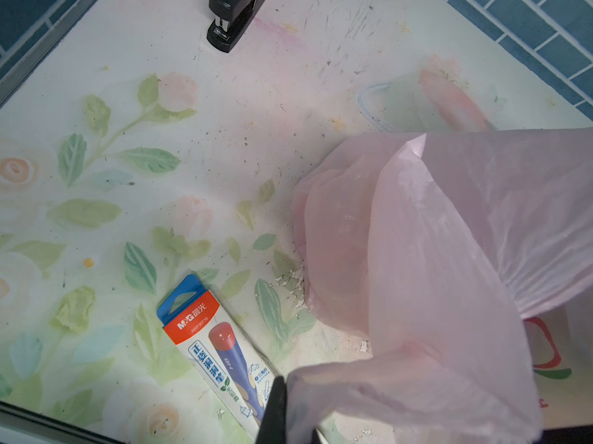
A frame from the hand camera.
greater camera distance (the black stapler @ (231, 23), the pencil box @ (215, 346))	the black stapler
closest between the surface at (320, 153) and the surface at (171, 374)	the surface at (171, 374)
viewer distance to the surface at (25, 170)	217 mm
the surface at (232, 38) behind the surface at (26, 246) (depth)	112 mm
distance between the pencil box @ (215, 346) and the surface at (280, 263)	98 mm
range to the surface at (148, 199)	243 mm
